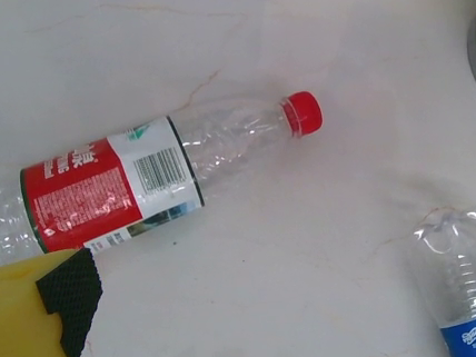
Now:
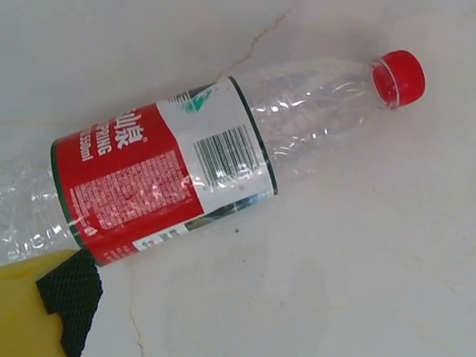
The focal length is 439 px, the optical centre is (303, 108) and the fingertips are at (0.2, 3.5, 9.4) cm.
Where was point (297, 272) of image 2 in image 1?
[224, 274]
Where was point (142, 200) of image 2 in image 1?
[92, 206]
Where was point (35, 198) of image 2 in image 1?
[6, 208]
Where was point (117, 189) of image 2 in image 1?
[72, 198]
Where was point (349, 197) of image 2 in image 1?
[266, 209]
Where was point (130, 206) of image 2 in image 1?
[82, 211]
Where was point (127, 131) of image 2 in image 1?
[82, 156]
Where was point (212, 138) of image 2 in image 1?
[149, 157]
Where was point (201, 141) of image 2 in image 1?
[140, 160]
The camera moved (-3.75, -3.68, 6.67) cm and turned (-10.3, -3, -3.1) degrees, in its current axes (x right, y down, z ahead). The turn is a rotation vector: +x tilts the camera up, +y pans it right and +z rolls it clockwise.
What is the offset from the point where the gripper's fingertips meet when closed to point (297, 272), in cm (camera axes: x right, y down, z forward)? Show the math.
Match in image 1: (224, 274)
Lens distortion: small
With the camera's turn undone = (224, 274) rotated by (10.3, 3, 3.1) degrees = (245, 184)
Parallax in y = 184 - 272 = -88 px
Pixels from centre = 184 - 108 = 76 px
Depth = (focal length * move down - pixels from centre * move ahead) / parallax = (439 * (-3.68) - 76 * 6.67) / (-88) = (-1615.52 - 506.92) / (-88) = -2122.44 / (-88) = 24.1 cm
Right of the camera = (x - centre x) * depth / focal length = (297 - 303) * 24.1 / 439 = -0.3 cm
Down from the camera = (y - centre y) * depth / focal length = (272 - 108) * 24.1 / 439 = 9.0 cm
From the fingertips = (right, down, depth) - fingertips = (-0.3, 9.0, 24.1) - (0.2, 3.5, 9.4) = (-0.5, 5.5, 14.7) cm
Would the fingertips close on that exact spot? no
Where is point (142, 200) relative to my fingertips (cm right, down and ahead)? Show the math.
Match in image 1: (92, 206)
Lens distortion: small
With the camera's turn undone = (92, 206) rotated by (10.3, 3, 3.1) degrees = (121, 114)
Parallax in y = 114 - 200 = -86 px
Pixels from centre = 114 - 108 = 6 px
Depth = (focal length * move down - pixels from centre * move ahead) / parallax = (439 * (-3.68) - 6 * 6.67) / (-86) = (-1615.52 - 40.02) / (-86) = -1655.54 / (-86) = 19.3 cm
Right of the camera = (x - centre x) * depth / focal length = (142 - 303) * 19.3 / 439 = -7.1 cm
Down from the camera = (y - centre y) * depth / focal length = (200 - 108) * 19.3 / 439 = 4.0 cm
From the fingertips = (right, down, depth) - fingertips = (-7.1, 4.0, 19.3) - (0.2, 3.5, 9.4) = (-7.3, 0.5, 9.9) cm
Would the fingertips close on that exact spot? no
